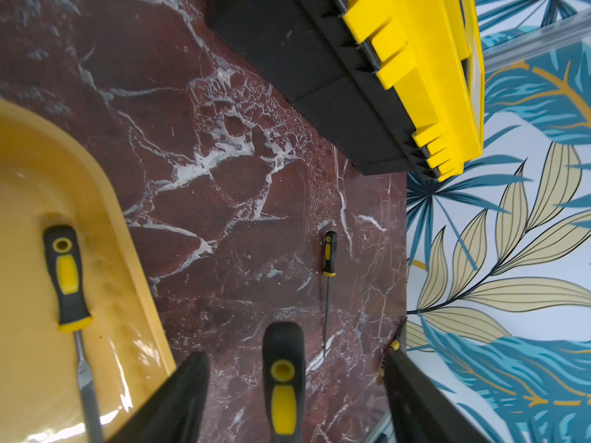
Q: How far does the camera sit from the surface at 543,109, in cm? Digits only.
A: 51.1
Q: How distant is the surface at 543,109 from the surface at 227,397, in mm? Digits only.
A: 742
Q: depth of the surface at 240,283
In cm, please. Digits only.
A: 26.2
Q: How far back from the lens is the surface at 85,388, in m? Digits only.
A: 0.162
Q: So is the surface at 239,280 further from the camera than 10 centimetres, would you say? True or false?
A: true
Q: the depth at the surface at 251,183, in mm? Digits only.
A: 274
